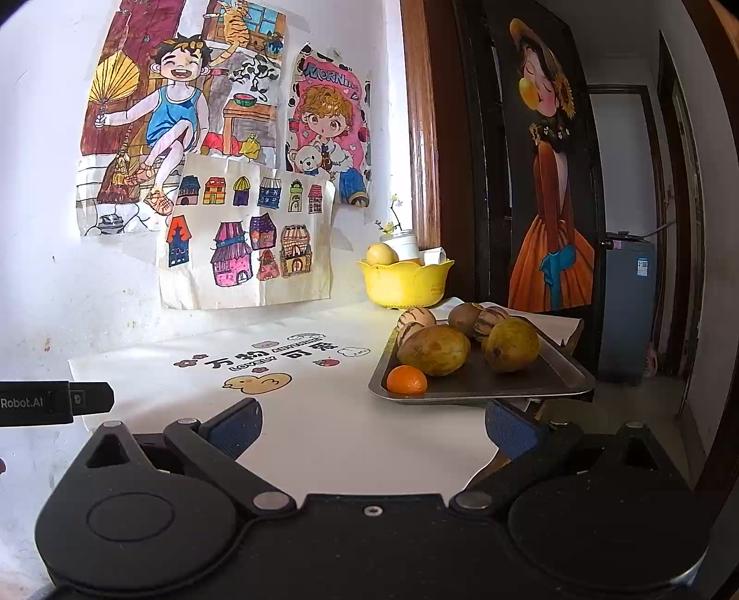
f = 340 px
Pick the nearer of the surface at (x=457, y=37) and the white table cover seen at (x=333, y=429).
white table cover seen at (x=333, y=429)

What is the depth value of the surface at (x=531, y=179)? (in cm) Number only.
102.5

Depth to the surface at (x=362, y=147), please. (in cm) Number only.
76.8

